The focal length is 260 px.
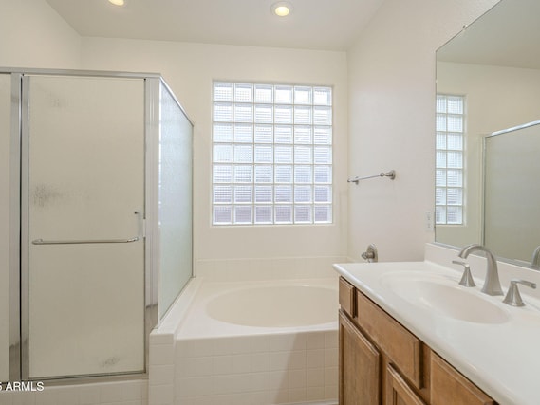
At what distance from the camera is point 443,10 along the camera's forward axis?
126 centimetres

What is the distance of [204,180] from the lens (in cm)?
233

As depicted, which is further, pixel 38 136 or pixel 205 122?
pixel 205 122

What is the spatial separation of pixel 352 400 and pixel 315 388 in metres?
0.44

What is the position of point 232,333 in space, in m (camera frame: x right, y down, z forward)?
(-0.21, 0.75, 1.47)

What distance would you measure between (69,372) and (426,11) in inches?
110

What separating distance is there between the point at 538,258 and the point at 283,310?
1.77 meters

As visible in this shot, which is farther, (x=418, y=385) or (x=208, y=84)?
(x=208, y=84)

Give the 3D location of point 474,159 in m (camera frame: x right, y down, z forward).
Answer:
(0.89, -0.19, 1.08)

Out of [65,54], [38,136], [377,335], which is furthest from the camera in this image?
[65,54]

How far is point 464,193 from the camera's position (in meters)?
1.13

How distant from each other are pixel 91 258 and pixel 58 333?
0.44m

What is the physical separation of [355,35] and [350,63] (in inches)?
9.0

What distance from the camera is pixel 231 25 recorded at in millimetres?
2064

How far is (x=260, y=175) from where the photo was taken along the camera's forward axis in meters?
2.42

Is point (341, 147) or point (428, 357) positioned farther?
point (341, 147)

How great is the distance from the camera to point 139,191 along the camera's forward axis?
1482 mm

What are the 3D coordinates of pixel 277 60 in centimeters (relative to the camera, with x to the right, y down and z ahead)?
(8, -132, 237)

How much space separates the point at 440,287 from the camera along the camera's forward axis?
3.33ft

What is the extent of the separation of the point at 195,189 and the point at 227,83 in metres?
1.03

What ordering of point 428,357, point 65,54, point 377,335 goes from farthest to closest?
point 65,54 > point 377,335 > point 428,357

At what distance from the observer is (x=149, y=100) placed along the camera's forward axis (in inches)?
57.7

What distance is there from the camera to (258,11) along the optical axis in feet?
6.26
